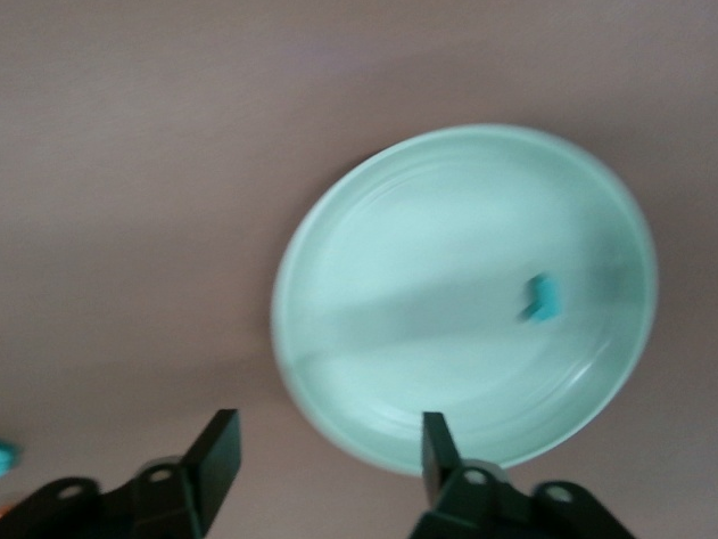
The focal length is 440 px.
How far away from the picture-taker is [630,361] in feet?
0.78

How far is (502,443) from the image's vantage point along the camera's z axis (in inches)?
10.62

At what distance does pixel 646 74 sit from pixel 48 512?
0.946ft

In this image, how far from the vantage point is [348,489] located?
0.30m

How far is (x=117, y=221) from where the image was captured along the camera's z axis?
0.780 ft

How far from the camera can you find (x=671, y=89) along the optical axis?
220 mm

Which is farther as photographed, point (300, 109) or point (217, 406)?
point (217, 406)

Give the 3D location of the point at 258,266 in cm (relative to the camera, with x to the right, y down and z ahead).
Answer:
(-5.6, -0.2, 24.6)

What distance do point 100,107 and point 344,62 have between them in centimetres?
12.4

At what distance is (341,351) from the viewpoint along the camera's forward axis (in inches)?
10.08

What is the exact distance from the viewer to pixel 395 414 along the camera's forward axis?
0.885ft

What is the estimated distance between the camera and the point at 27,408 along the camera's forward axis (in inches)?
10.80

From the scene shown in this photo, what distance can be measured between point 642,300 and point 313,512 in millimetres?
249

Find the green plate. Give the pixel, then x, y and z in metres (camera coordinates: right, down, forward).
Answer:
[337, 336], at (-0.012, 0.039, 0.253)

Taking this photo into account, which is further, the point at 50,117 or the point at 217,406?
the point at 217,406

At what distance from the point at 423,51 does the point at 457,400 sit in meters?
0.20

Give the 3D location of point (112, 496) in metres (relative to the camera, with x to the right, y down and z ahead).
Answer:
(-0.062, 0.057, 0.110)

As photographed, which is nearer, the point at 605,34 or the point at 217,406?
the point at 605,34
